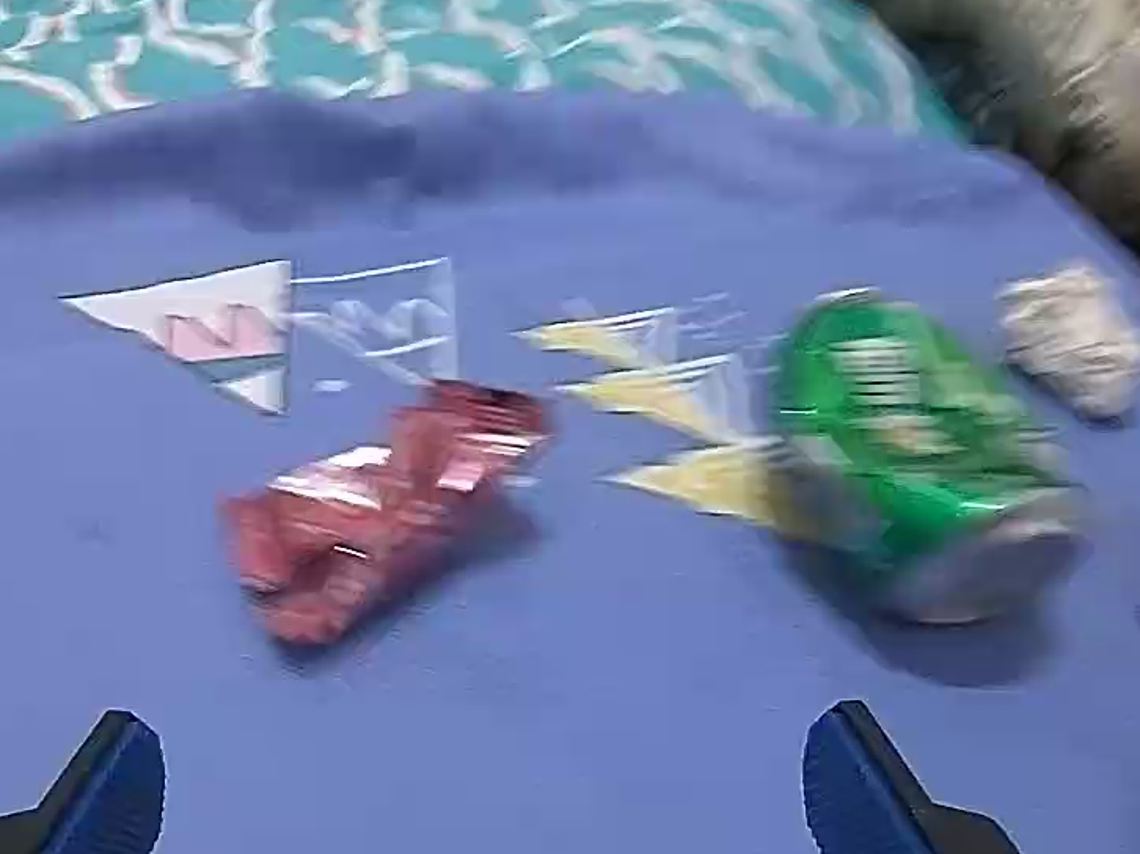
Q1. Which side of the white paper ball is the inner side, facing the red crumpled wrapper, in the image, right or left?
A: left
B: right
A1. A

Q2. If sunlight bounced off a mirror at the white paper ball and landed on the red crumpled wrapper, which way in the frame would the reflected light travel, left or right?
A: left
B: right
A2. A

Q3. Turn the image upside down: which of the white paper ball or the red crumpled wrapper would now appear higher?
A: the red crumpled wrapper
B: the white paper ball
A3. A

